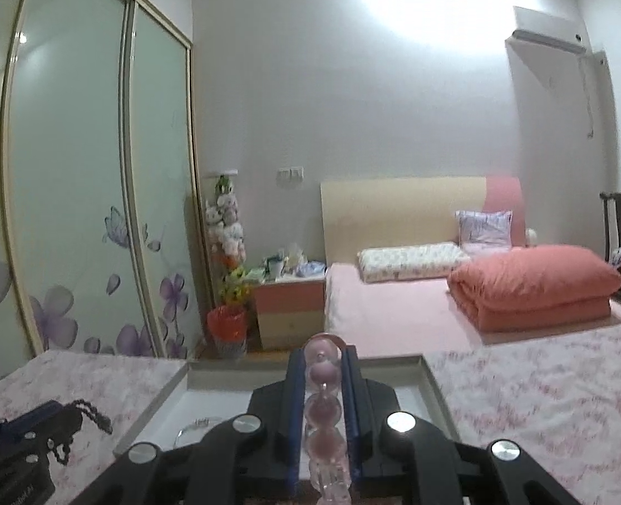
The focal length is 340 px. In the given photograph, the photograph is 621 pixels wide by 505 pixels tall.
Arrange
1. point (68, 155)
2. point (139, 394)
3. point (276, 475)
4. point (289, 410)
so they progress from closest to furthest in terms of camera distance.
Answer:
point (276, 475)
point (289, 410)
point (139, 394)
point (68, 155)

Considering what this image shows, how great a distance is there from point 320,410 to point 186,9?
289.3 cm

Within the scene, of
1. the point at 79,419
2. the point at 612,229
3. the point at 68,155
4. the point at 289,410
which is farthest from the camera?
the point at 612,229

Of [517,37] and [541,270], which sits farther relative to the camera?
[517,37]

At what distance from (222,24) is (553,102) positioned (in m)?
2.709

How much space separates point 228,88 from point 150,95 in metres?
0.716

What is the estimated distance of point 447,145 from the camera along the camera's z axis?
222.2 cm

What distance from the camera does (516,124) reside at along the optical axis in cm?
214.9

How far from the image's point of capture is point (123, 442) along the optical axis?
0.268 m

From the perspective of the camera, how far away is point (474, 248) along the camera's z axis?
2.025 metres

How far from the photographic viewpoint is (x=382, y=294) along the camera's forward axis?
1.684 m

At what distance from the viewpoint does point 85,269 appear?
46.58 inches

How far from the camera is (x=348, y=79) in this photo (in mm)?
2199

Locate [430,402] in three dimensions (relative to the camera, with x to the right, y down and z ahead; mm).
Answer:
(136, 168, 344)

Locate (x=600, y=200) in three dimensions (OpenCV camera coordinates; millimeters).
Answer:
(2512, -505, 2158)

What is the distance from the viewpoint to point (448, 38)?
2.082 m

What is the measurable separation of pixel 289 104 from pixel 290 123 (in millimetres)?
138

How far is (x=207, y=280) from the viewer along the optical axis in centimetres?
242.9

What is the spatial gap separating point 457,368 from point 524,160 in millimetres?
2435

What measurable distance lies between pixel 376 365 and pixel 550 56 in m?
3.114

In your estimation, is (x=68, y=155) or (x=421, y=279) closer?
(x=68, y=155)

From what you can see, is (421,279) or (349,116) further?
(349,116)

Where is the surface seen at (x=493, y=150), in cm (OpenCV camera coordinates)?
(134.4, -77.5, 219.6)
